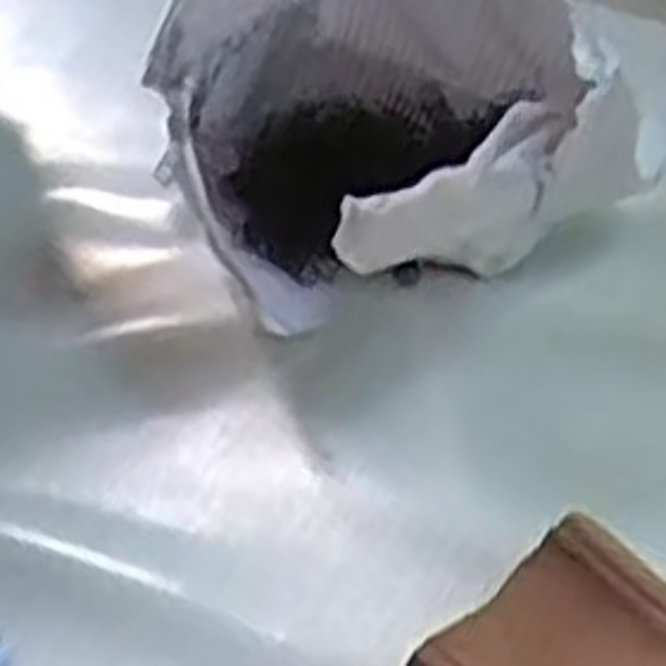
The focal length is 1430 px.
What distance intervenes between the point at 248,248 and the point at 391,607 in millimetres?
210

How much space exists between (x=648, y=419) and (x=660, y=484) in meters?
0.035

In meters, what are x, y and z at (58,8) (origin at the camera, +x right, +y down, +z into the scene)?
(-0.190, -0.225, 0.990)

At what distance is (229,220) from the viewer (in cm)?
67.4

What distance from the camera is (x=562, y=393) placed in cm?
58.3

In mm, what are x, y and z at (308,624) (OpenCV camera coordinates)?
(-9, 107, 530)

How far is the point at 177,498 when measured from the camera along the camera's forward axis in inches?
23.19

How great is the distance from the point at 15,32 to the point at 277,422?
0.509m

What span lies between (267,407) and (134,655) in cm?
12.3

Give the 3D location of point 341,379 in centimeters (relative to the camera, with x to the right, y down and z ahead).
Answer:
(0.4, 1.9, 60.6)

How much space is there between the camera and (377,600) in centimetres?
52.8

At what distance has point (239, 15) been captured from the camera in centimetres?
68.9

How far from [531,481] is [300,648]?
0.352ft

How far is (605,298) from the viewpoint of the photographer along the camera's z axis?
62.5 cm

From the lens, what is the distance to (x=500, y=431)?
57.1 centimetres

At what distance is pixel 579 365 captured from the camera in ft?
1.949

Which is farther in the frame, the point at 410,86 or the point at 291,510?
the point at 410,86

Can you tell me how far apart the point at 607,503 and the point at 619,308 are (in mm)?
117

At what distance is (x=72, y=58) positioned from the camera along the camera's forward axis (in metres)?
1.000
